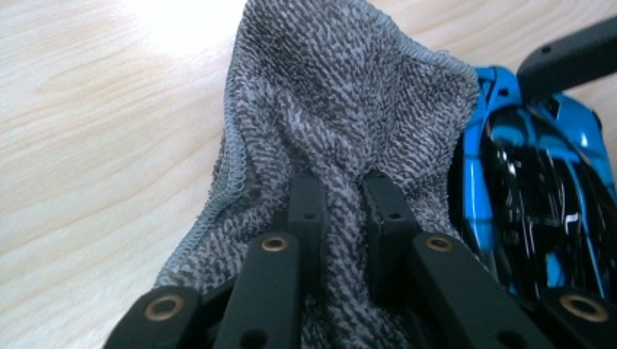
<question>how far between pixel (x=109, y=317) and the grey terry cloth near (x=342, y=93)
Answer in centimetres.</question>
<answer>9.8 cm</answer>
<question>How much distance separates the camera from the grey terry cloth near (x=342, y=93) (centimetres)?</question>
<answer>8.8 cm</answer>
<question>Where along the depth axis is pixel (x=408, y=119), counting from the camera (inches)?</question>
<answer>3.8 in</answer>
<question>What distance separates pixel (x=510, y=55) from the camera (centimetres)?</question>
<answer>18.2 cm</answer>
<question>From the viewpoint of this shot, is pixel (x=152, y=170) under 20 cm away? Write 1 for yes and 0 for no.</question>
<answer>1</answer>
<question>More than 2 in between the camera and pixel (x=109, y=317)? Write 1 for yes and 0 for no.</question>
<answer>1</answer>
